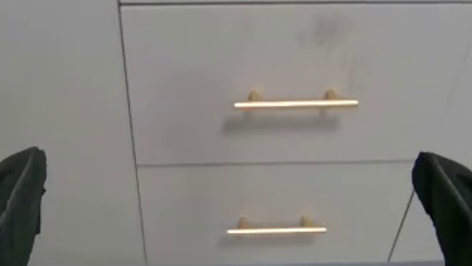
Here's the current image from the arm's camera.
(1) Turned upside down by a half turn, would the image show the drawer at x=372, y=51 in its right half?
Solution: No.
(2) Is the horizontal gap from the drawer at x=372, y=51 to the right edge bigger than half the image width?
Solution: No.
